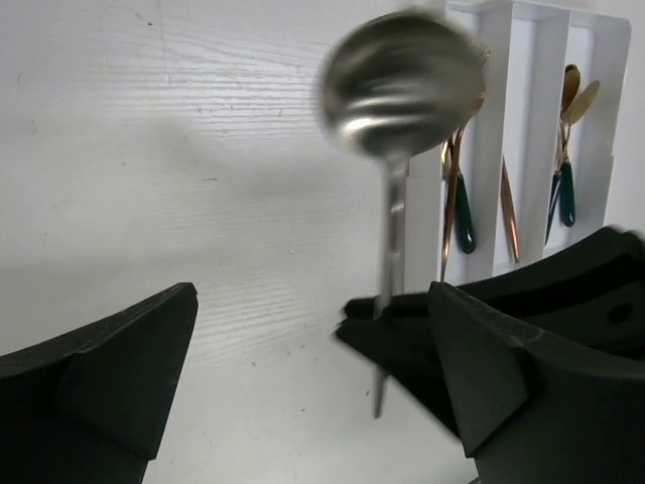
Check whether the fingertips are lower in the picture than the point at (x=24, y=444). No.
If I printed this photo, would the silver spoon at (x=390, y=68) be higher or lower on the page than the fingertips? The silver spoon at (x=390, y=68) is higher in the photo.
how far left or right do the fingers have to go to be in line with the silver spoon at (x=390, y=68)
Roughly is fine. Estimate: 3 centimeters right.
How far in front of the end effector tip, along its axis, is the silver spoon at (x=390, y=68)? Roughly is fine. 7 centimeters or so.
